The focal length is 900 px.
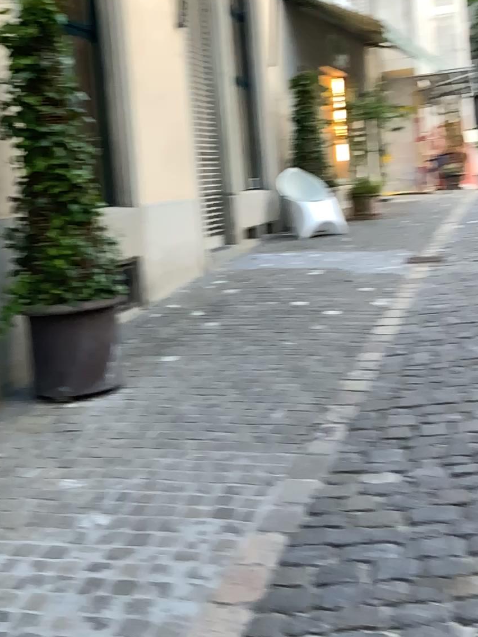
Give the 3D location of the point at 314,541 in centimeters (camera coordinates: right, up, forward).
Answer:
(25, -73, 305)

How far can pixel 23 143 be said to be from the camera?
4.75 meters

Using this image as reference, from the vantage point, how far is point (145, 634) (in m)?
2.60

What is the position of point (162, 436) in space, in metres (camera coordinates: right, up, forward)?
(-0.35, -0.54, 4.16)

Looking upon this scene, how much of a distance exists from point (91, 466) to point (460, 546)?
1658 mm

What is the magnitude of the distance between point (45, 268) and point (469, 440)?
238 centimetres

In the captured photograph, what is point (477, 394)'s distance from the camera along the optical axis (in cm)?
429

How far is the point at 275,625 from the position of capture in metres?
2.59

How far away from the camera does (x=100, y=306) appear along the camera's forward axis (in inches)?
188

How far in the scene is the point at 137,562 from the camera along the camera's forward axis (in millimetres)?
3005

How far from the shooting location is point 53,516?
3.41 metres

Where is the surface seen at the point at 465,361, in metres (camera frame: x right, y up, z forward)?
(1.21, -0.22, 4.84)

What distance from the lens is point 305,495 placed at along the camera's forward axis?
342 cm

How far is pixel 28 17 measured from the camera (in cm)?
466
